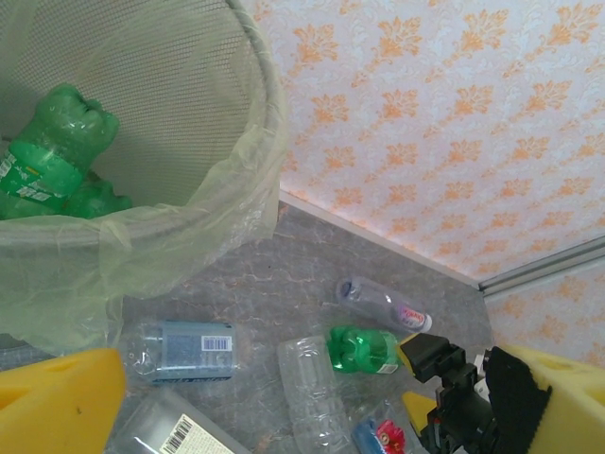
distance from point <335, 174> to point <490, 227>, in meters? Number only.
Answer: 0.347
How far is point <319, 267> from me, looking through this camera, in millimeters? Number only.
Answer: 589
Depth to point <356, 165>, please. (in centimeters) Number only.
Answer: 59.8
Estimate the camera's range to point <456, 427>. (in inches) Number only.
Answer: 16.1
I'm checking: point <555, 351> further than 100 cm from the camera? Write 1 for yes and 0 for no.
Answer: 0
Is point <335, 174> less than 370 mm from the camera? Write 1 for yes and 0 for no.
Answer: 0
